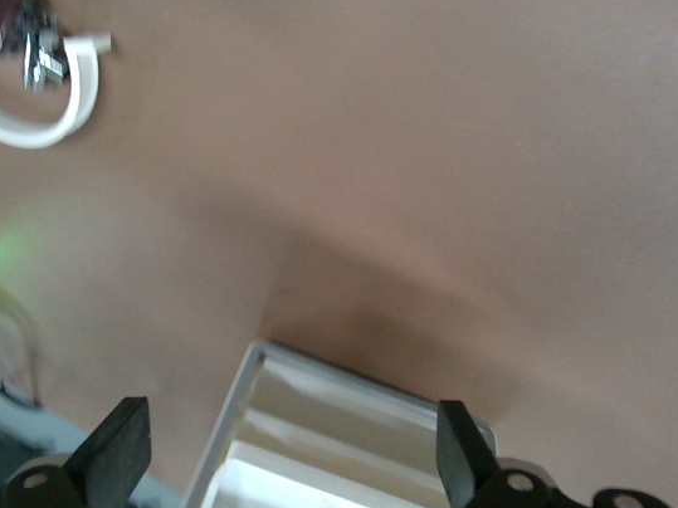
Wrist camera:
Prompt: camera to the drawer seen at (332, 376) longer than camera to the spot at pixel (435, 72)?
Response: yep

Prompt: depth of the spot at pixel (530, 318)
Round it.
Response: 44 centimetres

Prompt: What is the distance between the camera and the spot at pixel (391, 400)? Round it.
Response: 53 centimetres

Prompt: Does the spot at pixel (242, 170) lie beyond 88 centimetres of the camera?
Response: nope

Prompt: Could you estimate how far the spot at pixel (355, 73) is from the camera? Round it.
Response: 35 centimetres

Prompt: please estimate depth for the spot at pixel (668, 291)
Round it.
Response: 40 centimetres

